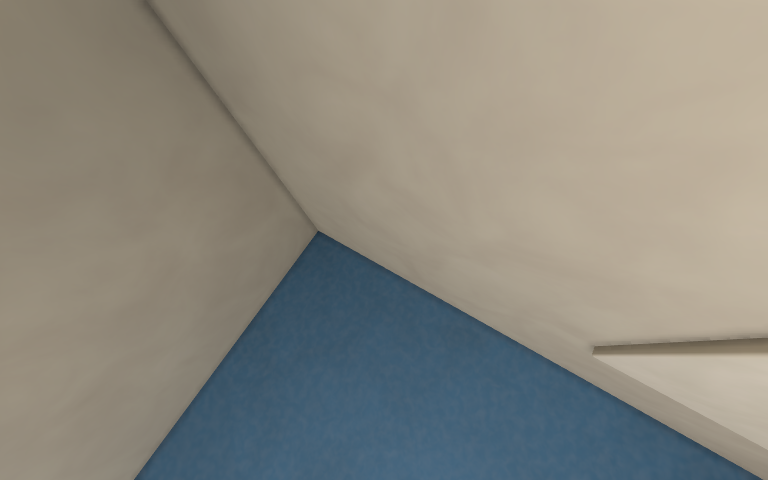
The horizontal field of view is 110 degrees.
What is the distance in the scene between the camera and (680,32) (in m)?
0.267

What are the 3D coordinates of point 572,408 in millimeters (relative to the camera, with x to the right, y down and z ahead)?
(1021, 912, 1471)

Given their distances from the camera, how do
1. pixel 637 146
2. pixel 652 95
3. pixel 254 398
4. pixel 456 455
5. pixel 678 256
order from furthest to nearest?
pixel 254 398 > pixel 456 455 > pixel 678 256 > pixel 637 146 > pixel 652 95

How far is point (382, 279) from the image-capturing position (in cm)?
185.0

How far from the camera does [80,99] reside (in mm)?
699

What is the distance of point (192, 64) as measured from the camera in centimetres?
87.4

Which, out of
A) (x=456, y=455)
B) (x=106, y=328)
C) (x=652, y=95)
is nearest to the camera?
(x=652, y=95)

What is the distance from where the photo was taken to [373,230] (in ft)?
4.334

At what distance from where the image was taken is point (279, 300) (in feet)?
6.104

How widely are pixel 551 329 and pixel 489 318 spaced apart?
15.80 inches

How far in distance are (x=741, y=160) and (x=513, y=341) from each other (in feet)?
4.982

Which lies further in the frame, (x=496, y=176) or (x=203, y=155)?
(x=203, y=155)

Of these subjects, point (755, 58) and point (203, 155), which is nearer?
point (755, 58)

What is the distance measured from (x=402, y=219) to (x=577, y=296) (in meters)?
0.598

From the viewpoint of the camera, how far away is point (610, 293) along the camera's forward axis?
697 millimetres

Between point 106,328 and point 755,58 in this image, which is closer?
point 755,58

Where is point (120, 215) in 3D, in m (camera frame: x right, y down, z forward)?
(-0.866, -0.080, 0.892)

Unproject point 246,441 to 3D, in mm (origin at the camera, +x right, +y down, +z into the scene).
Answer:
(-787, 1153, 1554)

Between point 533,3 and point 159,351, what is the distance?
1.756 meters

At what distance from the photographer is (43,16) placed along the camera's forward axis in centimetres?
59.6

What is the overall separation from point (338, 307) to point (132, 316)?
1015 millimetres

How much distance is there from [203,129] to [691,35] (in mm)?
1224

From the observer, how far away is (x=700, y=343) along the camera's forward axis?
0.657m
